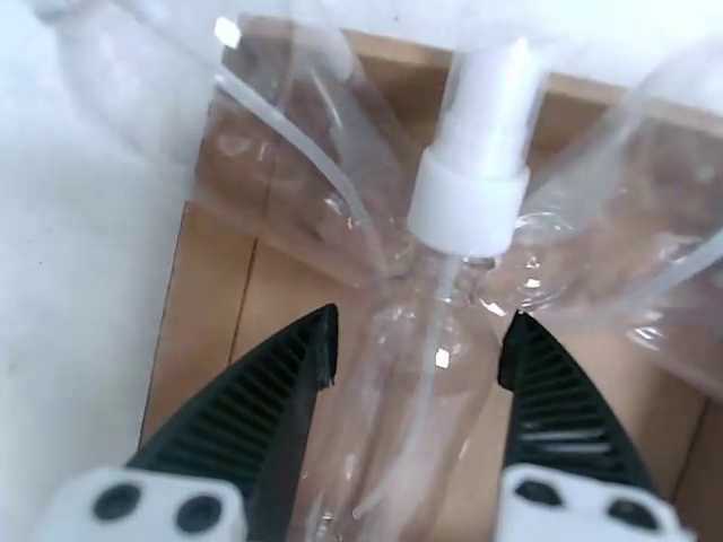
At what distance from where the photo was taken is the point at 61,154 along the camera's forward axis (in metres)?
0.18

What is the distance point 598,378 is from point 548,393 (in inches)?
3.15

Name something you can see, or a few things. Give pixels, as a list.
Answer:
- capped bottle (436,373)

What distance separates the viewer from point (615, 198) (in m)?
0.16

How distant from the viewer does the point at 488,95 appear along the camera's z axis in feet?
0.33

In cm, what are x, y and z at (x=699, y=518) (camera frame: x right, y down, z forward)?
(10.2, 7.7, 15.8)

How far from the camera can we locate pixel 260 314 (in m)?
0.17

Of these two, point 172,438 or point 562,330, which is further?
point 562,330

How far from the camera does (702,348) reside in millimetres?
162

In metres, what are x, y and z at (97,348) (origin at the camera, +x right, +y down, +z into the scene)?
(-0.098, 0.028, 0.183)

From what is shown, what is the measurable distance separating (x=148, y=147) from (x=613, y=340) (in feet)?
0.55

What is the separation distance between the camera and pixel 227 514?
73mm

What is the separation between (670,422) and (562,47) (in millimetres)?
126

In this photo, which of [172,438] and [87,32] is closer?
[172,438]

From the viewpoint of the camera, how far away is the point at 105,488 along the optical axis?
0.246 feet

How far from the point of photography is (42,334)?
0.603 feet

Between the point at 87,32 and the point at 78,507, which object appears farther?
the point at 87,32

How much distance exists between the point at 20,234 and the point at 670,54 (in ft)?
0.74
